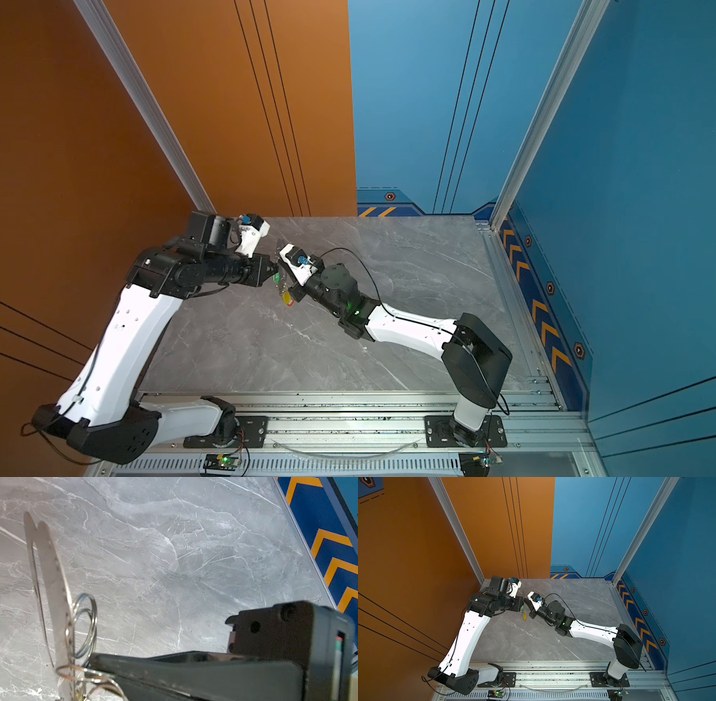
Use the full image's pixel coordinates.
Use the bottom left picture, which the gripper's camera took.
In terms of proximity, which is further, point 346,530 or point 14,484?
point 346,530

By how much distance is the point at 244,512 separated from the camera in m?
0.676

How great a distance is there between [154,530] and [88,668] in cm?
45.7

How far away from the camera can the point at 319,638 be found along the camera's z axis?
0.371 feet

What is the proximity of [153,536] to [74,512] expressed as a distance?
166mm

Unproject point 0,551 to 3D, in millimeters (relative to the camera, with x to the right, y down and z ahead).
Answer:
(-299, -61, 353)

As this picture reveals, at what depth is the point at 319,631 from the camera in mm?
114

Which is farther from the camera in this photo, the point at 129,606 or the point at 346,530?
the point at 346,530

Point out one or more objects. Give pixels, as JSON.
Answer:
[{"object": "keyring", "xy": [48, 574]}]

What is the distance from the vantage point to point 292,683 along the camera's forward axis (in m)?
0.103

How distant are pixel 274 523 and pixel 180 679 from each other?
695 millimetres

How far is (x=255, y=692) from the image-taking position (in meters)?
0.099

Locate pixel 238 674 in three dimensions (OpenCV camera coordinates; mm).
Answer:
(21, 31, 99)

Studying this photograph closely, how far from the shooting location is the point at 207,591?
0.551 metres

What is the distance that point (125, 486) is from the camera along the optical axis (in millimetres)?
519

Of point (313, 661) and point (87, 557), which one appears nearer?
point (313, 661)

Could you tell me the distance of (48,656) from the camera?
34.9cm

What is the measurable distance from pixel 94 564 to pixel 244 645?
354 millimetres
